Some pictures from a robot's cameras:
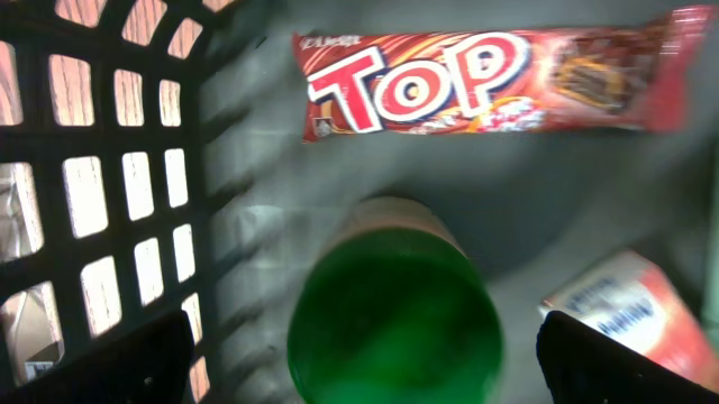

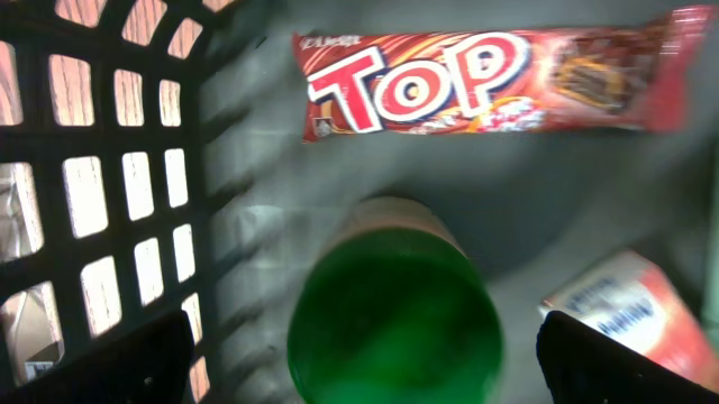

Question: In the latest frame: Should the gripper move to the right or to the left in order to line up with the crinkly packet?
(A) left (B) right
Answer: B

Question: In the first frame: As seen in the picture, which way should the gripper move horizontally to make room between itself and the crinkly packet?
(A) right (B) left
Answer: B

